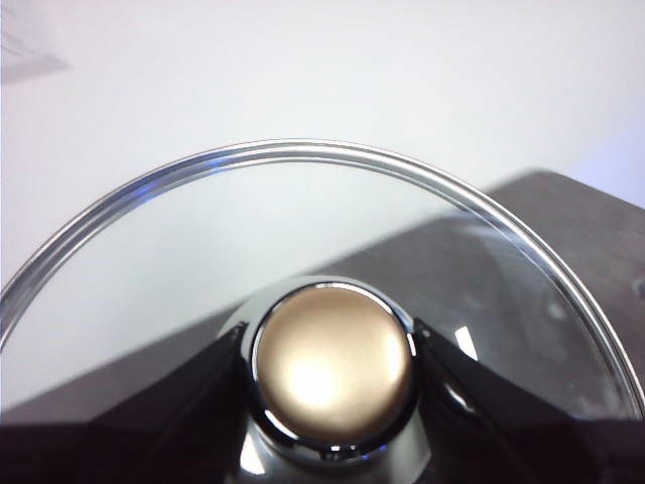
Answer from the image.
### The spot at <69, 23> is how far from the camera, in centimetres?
Approximately 54.6 cm

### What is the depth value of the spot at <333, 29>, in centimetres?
Approximately 73.6 cm

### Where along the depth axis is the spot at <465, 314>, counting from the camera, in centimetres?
Approximately 74.2 cm

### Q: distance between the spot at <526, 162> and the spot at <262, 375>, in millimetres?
Approximately 1178 mm

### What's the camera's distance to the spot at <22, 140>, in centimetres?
Approximately 58.4 cm

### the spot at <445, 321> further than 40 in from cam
No

